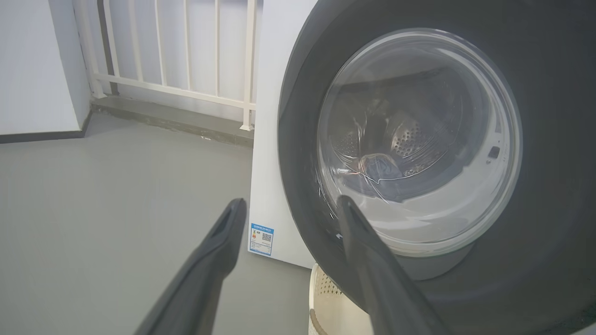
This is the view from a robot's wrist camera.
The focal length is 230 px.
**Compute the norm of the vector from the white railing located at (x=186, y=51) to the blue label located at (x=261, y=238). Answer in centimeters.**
Roughly 100.8 cm in a straight line.

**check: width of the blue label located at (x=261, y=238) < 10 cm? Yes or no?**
yes

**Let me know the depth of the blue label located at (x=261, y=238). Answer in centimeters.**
The camera is 62.9 cm from the blue label located at (x=261, y=238).

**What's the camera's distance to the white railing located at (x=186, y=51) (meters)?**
Approximately 1.116 m.

